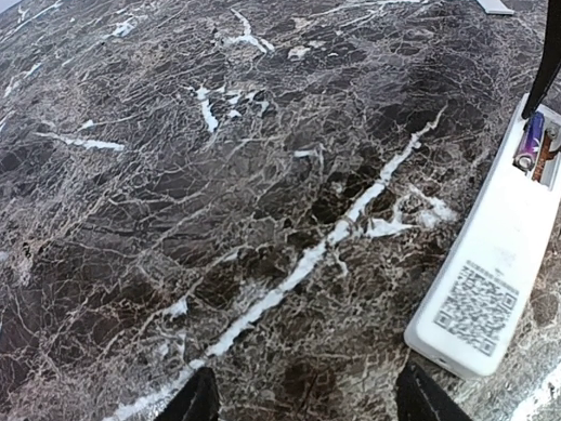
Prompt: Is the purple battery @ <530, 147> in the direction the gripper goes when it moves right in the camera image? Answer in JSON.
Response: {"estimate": "yes"}

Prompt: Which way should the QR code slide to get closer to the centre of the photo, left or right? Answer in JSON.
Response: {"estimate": "left"}

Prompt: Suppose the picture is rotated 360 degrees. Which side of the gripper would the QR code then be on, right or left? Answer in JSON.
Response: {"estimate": "right"}

